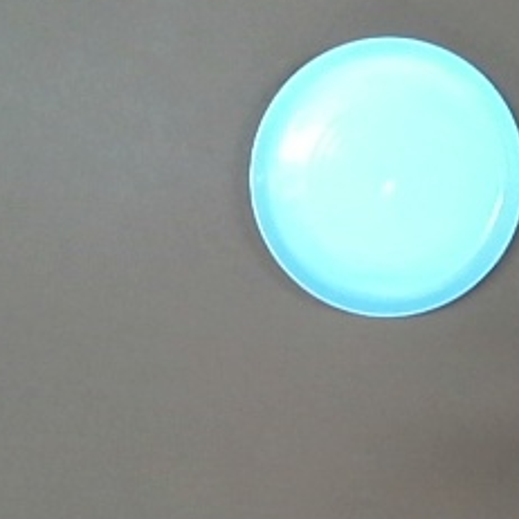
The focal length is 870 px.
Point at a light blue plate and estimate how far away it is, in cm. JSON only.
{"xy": [385, 169], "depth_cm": 60.2}
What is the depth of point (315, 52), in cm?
59.8
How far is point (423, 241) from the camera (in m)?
0.610
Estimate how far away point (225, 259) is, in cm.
62.1
